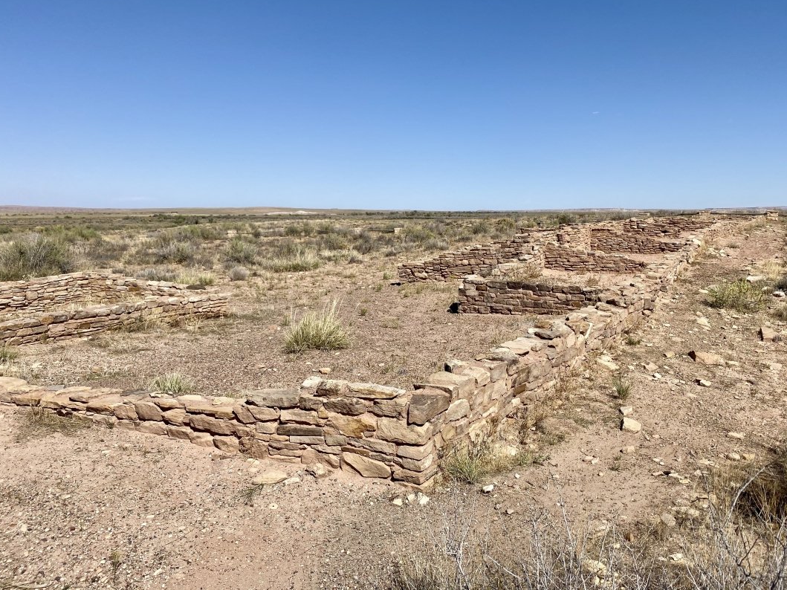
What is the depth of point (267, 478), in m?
3.67
